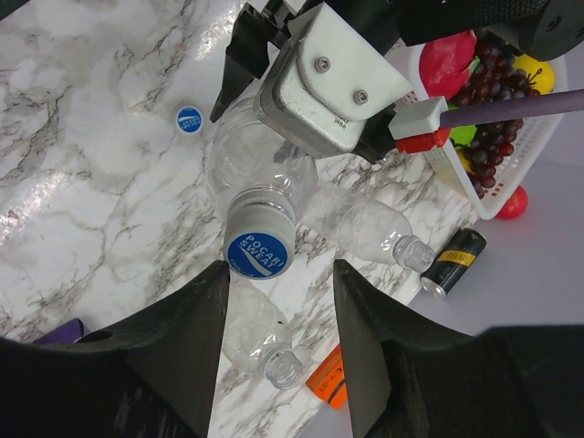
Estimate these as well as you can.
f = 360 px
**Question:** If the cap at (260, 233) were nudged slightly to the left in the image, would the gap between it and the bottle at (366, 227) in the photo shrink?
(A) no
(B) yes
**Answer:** (A)

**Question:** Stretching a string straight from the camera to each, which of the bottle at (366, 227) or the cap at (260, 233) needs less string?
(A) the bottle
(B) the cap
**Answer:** (B)

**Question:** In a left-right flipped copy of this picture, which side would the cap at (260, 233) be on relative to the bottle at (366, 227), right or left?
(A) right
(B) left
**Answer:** (A)

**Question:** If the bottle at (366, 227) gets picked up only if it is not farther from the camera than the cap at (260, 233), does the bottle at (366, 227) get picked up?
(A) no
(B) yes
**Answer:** (A)

